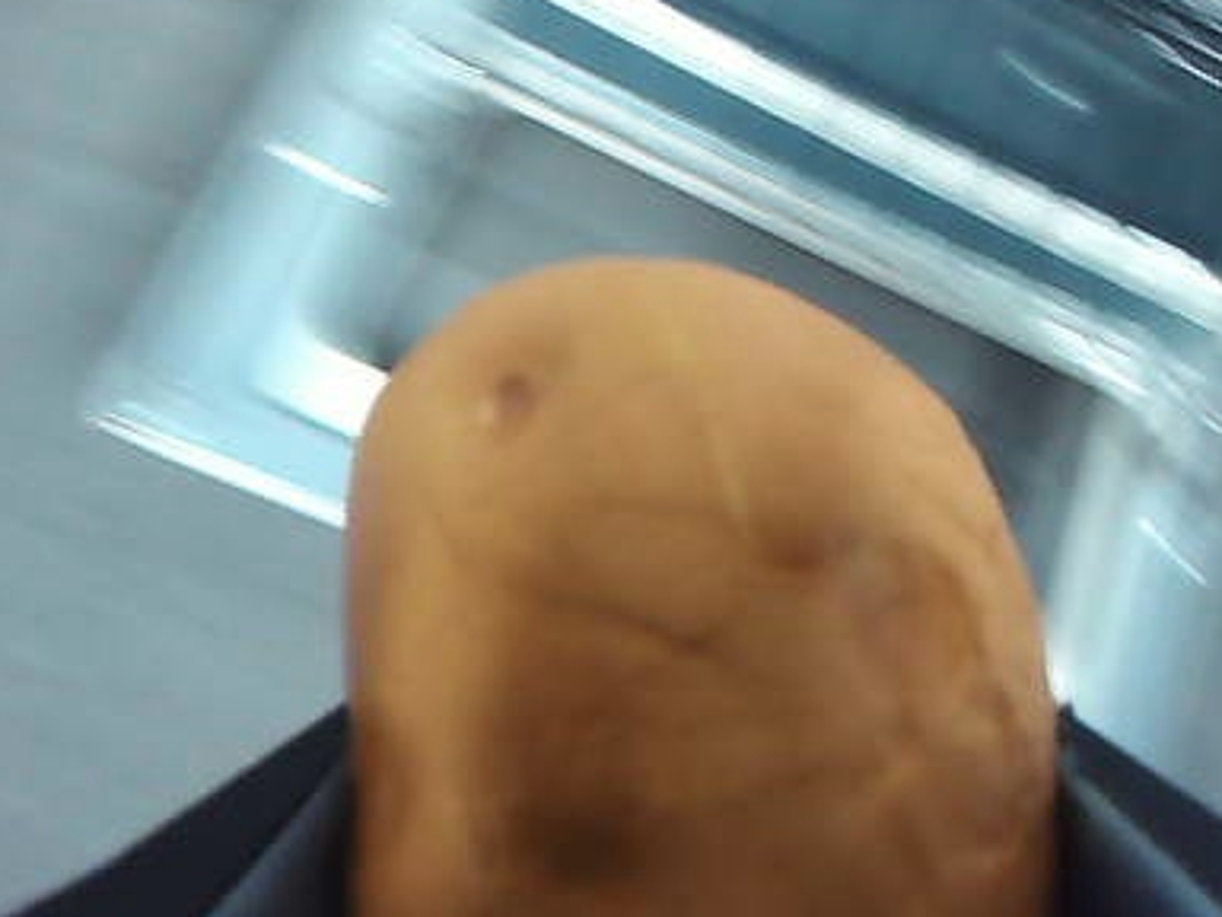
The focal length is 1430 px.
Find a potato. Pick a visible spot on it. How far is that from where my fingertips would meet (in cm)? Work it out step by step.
Where the fingertips would meet: pixel (721, 733), depth ~ 13.4 cm
Potato: pixel (708, 717), depth ~ 9.3 cm
Ahead = object depth - fingertip depth = 9.3 - 13.4 = -4.1 cm
Right of the fingertips ~ -0.1 cm
Down from the fingertips ~ -0.9 cm
Distance = sqrt(ahead**2 + right**2 + down**2) = sqrt((-4.1)**2 + (-0.1)**2 + (-0.9)**2) = 4.2 cm
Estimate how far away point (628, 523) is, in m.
0.096
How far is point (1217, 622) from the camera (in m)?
0.468
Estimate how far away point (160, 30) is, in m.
0.409
